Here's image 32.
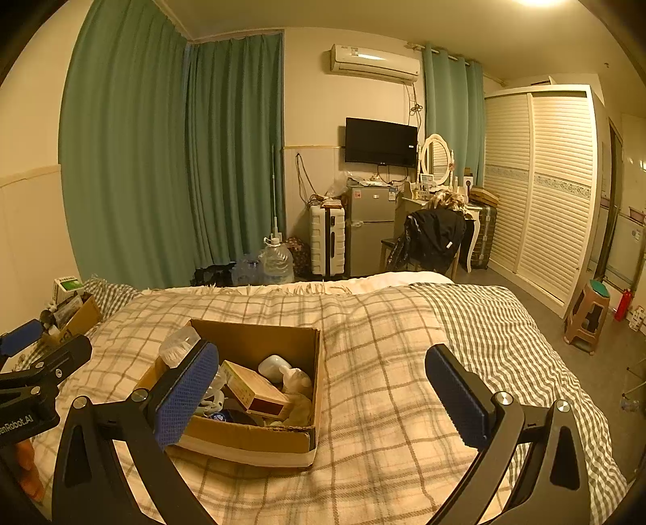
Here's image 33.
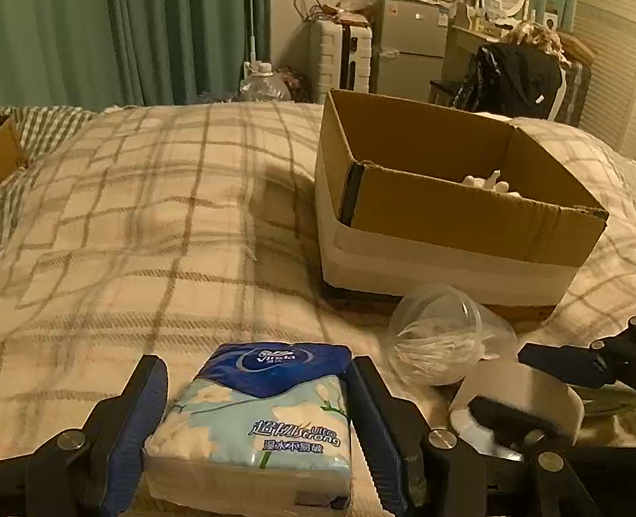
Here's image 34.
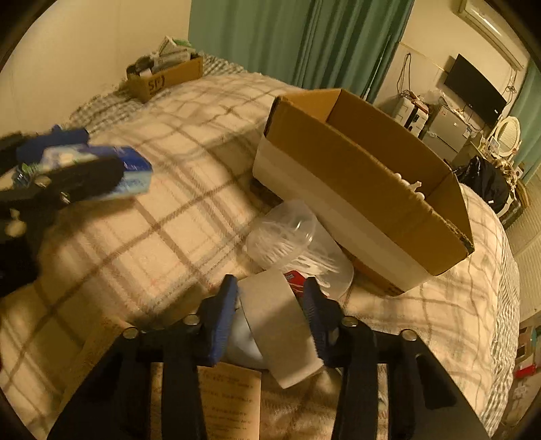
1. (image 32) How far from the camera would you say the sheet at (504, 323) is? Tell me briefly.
Maybe 1.5 ft.
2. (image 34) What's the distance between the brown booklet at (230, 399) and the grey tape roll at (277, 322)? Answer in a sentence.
It's about 0.2 ft.
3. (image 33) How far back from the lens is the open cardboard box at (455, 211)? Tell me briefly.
Somewhere near 0.8 ft.
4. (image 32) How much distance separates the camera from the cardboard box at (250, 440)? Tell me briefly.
Depth: 0.7 ft.
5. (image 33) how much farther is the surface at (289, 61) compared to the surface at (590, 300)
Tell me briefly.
Estimated 6.2 ft.
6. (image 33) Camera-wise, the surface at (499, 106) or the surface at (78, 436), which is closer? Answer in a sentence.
The surface at (78, 436) is closer to the camera.
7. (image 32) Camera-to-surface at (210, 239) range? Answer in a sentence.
The depth is 7.6 ft.
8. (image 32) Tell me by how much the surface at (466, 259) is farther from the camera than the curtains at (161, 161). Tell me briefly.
Around 2.6 ft deeper.
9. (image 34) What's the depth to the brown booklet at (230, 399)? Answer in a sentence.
The brown booklet at (230, 399) sits about 0.3 ft away.
